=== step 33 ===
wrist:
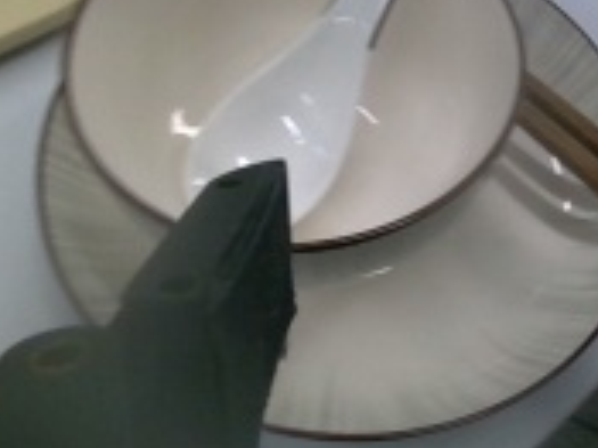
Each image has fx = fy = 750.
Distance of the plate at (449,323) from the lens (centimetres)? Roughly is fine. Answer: Somewhere near 21 cm.
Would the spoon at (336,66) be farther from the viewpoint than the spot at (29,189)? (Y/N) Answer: N
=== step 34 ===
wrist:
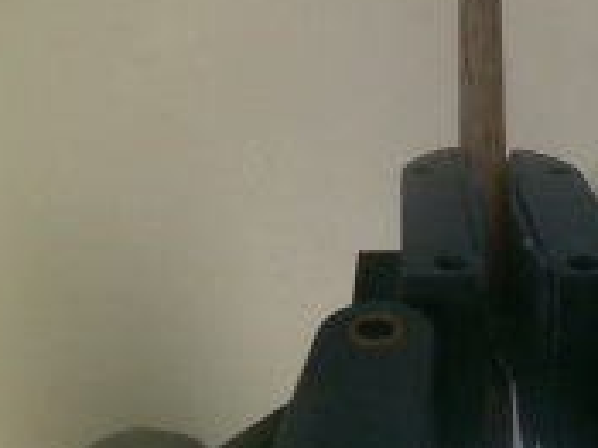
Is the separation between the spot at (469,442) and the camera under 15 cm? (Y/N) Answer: Y
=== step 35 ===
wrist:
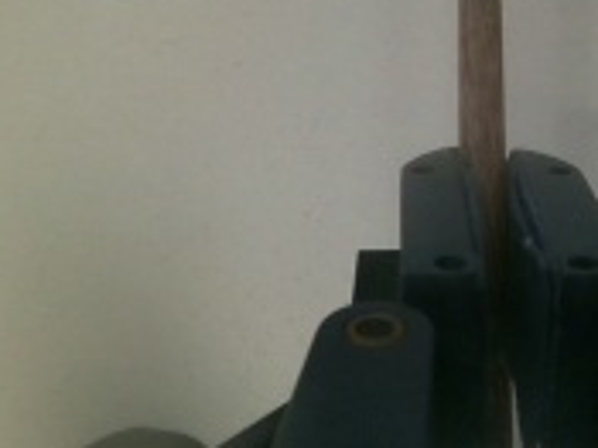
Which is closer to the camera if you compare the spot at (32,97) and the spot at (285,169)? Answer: The spot at (285,169), I think.
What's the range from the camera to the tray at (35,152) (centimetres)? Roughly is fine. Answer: Close to 22 cm.
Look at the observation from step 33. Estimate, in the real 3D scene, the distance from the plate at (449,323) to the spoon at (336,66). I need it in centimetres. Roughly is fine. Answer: My estimate is 8 cm.
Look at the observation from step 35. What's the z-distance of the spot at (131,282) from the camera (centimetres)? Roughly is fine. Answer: Depth: 18 cm.
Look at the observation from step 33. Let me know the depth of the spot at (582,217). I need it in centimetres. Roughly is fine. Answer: Close to 22 cm.
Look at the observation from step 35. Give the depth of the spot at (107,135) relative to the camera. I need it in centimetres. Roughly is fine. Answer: Around 20 cm.
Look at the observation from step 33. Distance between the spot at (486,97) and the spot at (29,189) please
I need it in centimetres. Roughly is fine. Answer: I'd say 15 cm.
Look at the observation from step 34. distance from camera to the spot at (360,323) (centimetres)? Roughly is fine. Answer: Looks like 7 cm.
